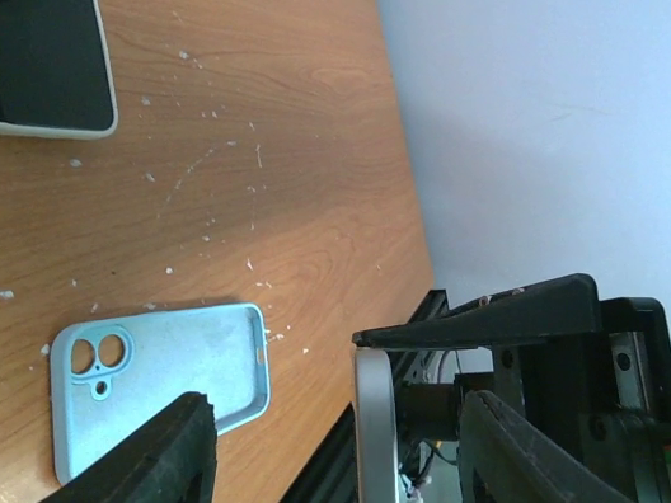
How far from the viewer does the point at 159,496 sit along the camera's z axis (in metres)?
0.068

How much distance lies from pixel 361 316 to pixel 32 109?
15.18 inches

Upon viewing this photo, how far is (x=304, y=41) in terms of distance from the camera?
0.497 meters

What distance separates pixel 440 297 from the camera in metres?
0.823

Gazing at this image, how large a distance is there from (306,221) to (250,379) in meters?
0.163

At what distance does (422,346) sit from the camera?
158 millimetres

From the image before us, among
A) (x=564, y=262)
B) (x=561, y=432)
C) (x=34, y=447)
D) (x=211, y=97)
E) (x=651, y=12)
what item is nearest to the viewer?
(x=561, y=432)

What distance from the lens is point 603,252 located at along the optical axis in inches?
29.04

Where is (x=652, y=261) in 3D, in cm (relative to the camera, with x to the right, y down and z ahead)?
(45.7, 1.4, 71.5)

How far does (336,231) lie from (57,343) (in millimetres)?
317

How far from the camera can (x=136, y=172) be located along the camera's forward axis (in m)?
0.279

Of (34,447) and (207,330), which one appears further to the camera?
(207,330)

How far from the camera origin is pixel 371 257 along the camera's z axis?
0.582 meters

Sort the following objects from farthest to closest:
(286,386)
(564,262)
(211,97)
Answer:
(564,262), (286,386), (211,97)

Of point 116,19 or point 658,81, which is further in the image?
point 658,81

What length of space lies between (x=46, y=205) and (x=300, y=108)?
0.285 m

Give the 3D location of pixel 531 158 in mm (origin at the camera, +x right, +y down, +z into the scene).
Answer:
(295, -141, 745)

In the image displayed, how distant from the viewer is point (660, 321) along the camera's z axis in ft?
0.543

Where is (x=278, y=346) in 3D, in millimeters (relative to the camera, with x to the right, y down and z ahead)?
(-44, 73, 386)

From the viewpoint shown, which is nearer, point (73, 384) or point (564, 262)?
point (73, 384)

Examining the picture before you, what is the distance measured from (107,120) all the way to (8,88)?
0.164 feet

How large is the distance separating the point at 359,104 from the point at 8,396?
50.4 centimetres

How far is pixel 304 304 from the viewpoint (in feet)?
1.408
